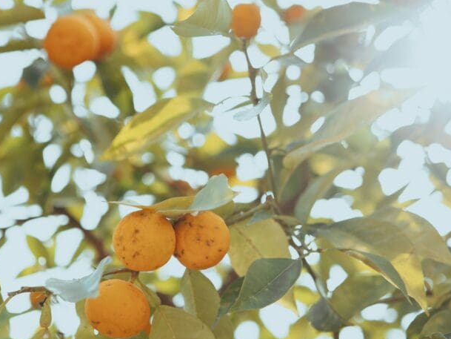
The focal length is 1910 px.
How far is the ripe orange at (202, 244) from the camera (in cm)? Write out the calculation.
Endpoints: (202, 211), (202, 270)
Physical size ≈ 4.8 cm
Size in the image = 270 − 211 = 59 px
Depth = focal length × physical size ÷ size in the image = 1910 × 4.8 ÷ 59 = 155.4 cm
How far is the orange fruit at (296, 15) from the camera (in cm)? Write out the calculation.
Endpoints: (283, 20), (305, 7)
Physical size ≈ 2.9 cm
Size in the image = √((305 − 283)² + (20 − 7)²) = 26 px
Depth = focal length × physical size ÷ size in the image = 1910 × 2.9 ÷ 26 = 213.0 cm
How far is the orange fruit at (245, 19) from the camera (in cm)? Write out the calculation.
Endpoints: (245, 3), (245, 40)
Physical size ≈ 3.6 cm
Size in the image = 40 − 3 = 37 px
Depth = focal length × physical size ÷ size in the image = 1910 × 3.6 ÷ 37 = 185.8 cm
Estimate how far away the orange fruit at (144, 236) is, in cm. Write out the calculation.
Endpoints: (112, 240), (175, 240)
Physical size ≈ 5.2 cm
Size in the image = 175 − 112 = 63 px
Depth = focal length × physical size ÷ size in the image = 1910 × 5.2 ÷ 63 = 157.7 cm
